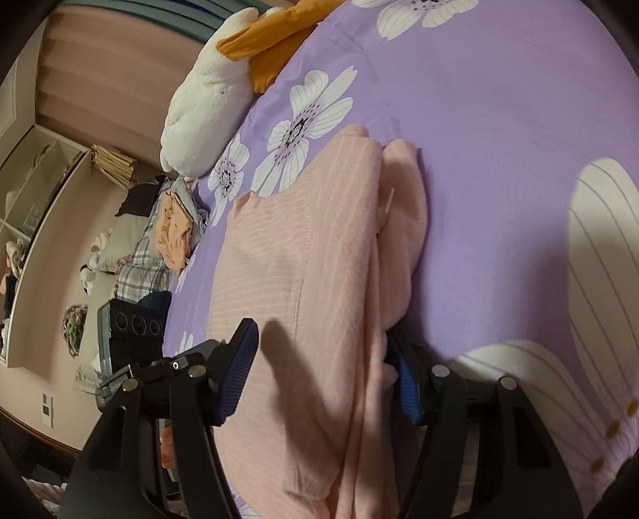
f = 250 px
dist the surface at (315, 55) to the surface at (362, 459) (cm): 46.9
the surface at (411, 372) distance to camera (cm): 7.4
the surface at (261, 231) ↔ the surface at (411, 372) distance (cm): 14.0
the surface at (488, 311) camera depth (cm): 7.5
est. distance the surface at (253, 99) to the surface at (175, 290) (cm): 67.4
